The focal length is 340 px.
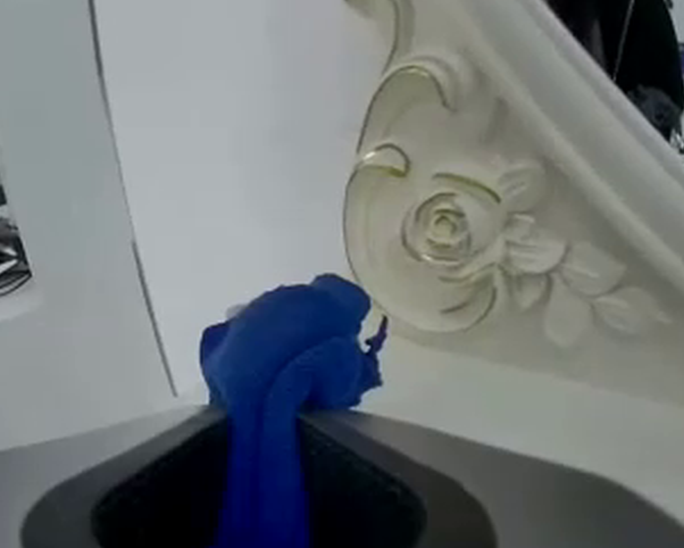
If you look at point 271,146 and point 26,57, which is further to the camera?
point 26,57

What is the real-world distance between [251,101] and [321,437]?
0.366 meters

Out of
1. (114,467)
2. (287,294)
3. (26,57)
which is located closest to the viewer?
(114,467)

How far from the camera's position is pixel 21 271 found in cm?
69.6

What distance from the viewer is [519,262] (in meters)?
0.205

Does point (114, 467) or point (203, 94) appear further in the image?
point (203, 94)

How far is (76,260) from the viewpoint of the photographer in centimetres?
60.9

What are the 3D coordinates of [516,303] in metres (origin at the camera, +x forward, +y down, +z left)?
(0.215, 0.020, -0.110)

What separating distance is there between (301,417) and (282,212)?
1.007 feet

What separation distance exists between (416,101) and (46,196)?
734 mm

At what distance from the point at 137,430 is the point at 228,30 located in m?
0.419

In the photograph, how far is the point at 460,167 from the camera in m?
0.200

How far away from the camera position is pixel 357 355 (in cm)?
12.4

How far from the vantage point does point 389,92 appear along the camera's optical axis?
205mm

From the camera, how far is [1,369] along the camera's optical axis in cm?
50.3

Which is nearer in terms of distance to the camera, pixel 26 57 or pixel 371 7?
pixel 371 7

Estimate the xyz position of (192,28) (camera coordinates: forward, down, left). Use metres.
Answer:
(0.353, -0.325, 0.186)

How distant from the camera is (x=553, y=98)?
6.02 inches

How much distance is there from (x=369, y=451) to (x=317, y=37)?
323 mm

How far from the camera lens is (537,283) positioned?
204 millimetres

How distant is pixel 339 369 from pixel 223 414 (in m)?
0.041

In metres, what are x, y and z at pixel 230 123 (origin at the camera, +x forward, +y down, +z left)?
(0.384, -0.187, 0.134)

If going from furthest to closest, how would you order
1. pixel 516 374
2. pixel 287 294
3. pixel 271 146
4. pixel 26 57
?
pixel 26 57
pixel 271 146
pixel 516 374
pixel 287 294
